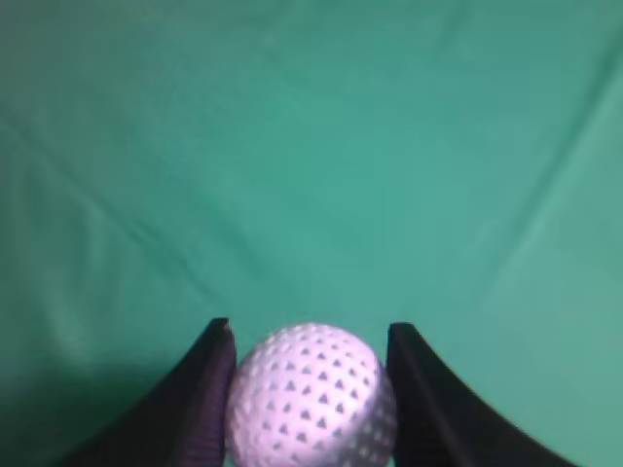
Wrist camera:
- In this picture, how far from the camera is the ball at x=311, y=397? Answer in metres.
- 0.090 m or so.
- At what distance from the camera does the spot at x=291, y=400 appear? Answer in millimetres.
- 90 mm or so.
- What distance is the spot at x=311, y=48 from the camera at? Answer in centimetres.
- Close to 36.1 cm.
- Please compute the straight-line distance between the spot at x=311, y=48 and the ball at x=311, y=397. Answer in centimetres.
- Approximately 31.5 cm.
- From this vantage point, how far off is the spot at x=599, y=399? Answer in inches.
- It's about 9.4 in away.
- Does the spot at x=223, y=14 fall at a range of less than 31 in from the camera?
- yep
